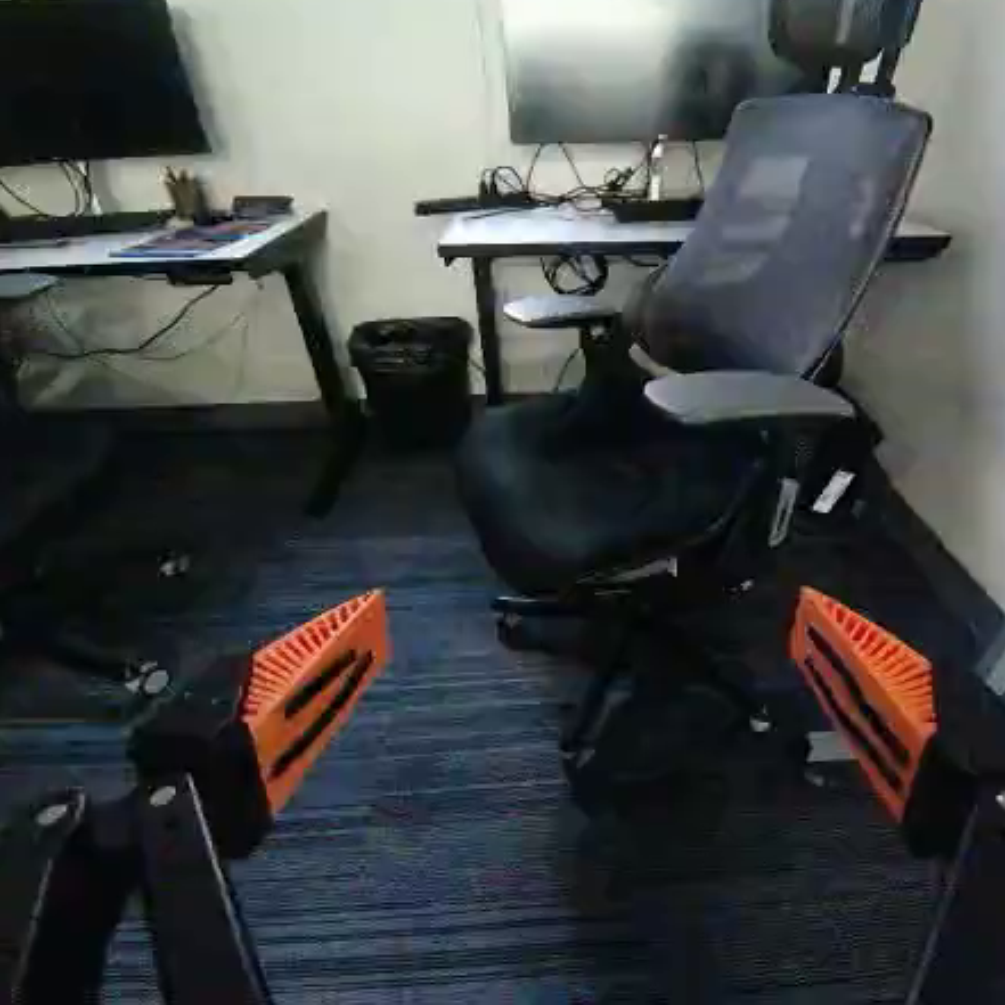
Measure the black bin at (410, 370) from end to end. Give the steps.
True size ≈ 43.1 cm
Edge pixels: (410, 320), (410, 447)
Size in pixels = 447 − 320 = 127 px
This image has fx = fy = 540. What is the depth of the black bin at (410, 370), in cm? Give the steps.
Distance = focal length × true size ÷ size in pixels = 540 × 43.1 ÷ 127 = 183.3 cm
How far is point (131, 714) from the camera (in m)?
1.108
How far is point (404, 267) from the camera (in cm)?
178.7
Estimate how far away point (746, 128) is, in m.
0.831
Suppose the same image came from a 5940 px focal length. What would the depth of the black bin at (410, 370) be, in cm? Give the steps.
Distance = focal length × true size ÷ size in pixels = 5940 × 43.1 ÷ 127 = 2015.9 cm
